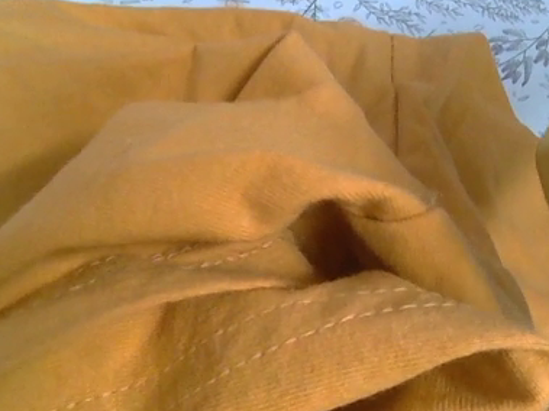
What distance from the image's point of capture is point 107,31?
0.249 metres

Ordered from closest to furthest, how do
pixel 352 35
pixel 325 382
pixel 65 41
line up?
pixel 325 382 → pixel 65 41 → pixel 352 35

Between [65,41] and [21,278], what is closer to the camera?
[21,278]

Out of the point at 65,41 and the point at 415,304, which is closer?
the point at 415,304

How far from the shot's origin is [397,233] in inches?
3.34

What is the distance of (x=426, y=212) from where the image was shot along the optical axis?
0.281 ft

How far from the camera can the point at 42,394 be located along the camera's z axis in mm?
75

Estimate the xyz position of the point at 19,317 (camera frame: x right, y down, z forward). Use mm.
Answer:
(-37, 16, 82)

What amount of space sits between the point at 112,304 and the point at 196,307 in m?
0.011

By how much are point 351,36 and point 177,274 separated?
0.206 metres

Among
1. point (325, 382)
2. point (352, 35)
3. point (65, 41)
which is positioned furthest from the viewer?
point (352, 35)

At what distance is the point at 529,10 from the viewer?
1.233 feet

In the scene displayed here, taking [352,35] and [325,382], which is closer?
[325,382]

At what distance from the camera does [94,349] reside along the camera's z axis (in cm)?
7.5

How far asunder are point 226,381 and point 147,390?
12 millimetres

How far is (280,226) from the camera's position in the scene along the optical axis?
0.085 m

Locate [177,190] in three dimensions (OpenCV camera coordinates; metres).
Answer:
(-0.014, -0.002, 0.084)

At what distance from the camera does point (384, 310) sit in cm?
7.4

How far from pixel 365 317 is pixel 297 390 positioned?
13 mm

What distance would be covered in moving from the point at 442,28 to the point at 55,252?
12.36 inches

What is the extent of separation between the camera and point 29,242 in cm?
8.5

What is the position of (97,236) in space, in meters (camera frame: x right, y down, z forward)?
(-0.026, 0.005, 0.084)
